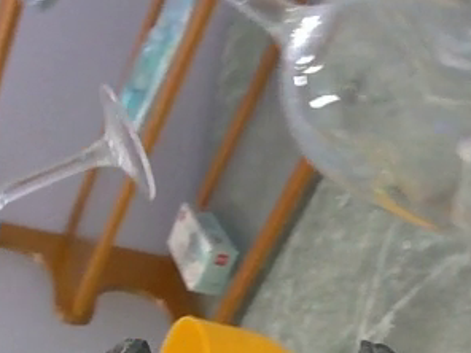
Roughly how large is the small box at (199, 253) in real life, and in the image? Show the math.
Real span ≈ 8.2 cm
Edge pixels: (187, 287), (214, 218)
Span in pixels = √((214 - 187)² + (287 - 218)²) = 74 px
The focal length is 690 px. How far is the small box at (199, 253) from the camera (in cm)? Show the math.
Distance from the camera = focal length · real span / span in pixels = 690 · 8.2 / 74 = 76.5 cm
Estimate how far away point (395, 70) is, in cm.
20.6
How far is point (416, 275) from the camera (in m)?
0.521
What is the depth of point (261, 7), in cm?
20.4
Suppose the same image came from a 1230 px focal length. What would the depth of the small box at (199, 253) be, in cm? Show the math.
Distance from the camera = focal length · real span / span in pixels = 1230 · 8.2 / 74 = 136.3 cm
